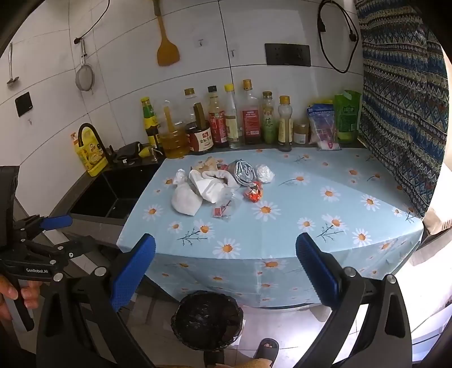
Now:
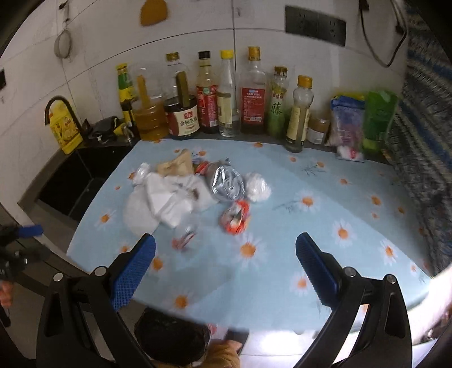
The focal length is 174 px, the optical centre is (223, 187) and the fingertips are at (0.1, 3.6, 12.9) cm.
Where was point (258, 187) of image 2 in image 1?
[265, 172]
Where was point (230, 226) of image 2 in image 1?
[252, 193]
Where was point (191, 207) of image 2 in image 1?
[223, 189]
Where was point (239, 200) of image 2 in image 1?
[254, 181]
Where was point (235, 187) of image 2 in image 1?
[250, 174]
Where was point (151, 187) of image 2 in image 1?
[195, 178]
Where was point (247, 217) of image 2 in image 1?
[261, 190]
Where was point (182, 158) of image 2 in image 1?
[209, 161]
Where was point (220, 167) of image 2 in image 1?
[238, 162]
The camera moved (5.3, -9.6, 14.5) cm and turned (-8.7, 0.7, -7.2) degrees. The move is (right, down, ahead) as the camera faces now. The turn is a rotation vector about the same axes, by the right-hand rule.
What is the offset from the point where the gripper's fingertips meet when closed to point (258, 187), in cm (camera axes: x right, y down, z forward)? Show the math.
In image 1: (265, 172)
Lens distortion: small
With the camera's turn undone = (265, 172) rotated by (8.7, -0.7, 7.2) degrees = (267, 150)
Shift in y = 150 - 187 = -37 px
Pixels from centre = 150 - 187 = -37 px
Depth = (focal length * move down - pixels from centre * move ahead) / shift = (174 * (-9.6) - (-37) * 14.5) / (-37) = (-1670.4 - (-536.5)) / (-37) = -1133.9 / (-37) = 30.6 cm
Right of the camera = (x - centre x) * depth / focal length = (258 - 223) * 30.6 / 174 = 6.2 cm
Down from the camera = (y - centre y) * depth / focal length = (187 - 187) * 30.6 / 174 = 0.0 cm
From the fingertips = (right, down, depth) - fingertips = (6.2, 0.0, 30.6) - (0.1, 3.6, 12.9) = (6.1, -3.6, 17.7) cm
Is that point where the fingertips would close? no
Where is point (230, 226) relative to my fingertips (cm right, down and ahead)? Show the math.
In image 1: (252, 193)
Lens distortion: small
With the camera's turn undone = (252, 193) rotated by (8.7, -0.7, 7.2) degrees = (251, 170)
Shift in y = 170 - 226 = -56 px
Pixels from centre = 170 - 187 = -17 px
Depth = (focal length * move down - pixels from centre * move ahead) / shift = (174 * (-9.6) - (-17) * 14.5) / (-56) = (-1670.4 - (-246.5)) / (-56) = -1423.9 / (-56) = 25.4 cm
Right of the camera = (x - centre x) * depth / focal length = (230 - 223) * 25.4 / 174 = 1.0 cm
Down from the camera = (y - centre y) * depth / focal length = (226 - 187) * 25.4 / 174 = 5.7 cm
From the fingertips = (right, down, depth) - fingertips = (1.0, 5.7, 25.4) - (0.1, 3.6, 12.9) = (0.9, 2.1, 12.5) cm
Is that point where the fingertips would close? no
